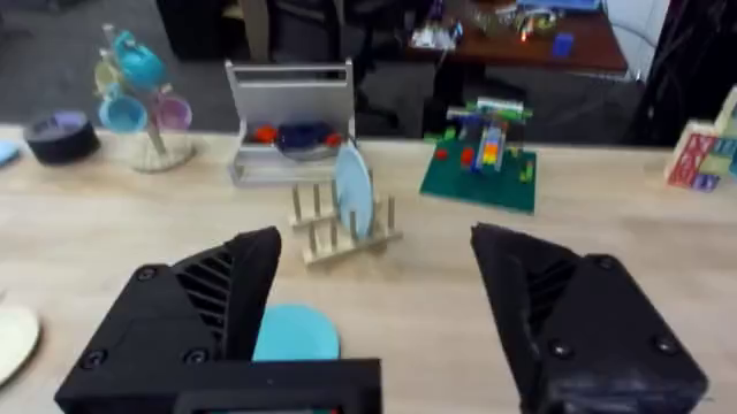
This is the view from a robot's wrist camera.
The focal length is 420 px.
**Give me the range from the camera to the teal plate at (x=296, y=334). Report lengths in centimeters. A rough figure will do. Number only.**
43

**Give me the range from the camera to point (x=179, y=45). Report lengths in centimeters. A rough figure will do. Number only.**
324

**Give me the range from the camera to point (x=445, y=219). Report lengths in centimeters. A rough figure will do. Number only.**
57

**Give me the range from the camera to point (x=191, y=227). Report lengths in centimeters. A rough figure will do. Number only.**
56

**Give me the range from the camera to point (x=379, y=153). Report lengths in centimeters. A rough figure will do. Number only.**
70

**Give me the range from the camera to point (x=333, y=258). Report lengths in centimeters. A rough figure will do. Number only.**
51

